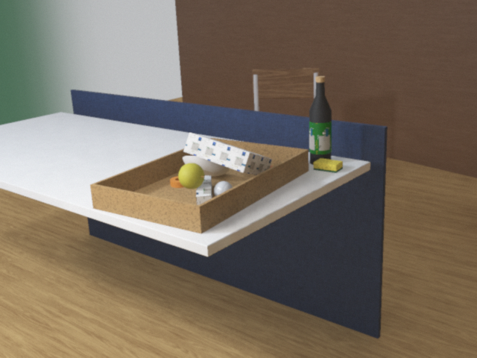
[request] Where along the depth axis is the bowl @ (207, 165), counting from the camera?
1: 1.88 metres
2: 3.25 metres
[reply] 1
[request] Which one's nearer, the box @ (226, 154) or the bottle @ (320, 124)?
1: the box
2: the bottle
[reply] 1
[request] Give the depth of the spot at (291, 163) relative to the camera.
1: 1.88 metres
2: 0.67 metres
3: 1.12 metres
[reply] 1
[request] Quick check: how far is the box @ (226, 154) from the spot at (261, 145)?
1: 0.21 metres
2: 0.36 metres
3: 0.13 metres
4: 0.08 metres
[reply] 2
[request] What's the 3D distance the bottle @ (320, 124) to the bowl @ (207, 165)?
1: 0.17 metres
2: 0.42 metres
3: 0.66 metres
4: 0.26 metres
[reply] 2
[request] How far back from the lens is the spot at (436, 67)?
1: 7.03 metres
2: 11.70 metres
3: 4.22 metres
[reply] 3
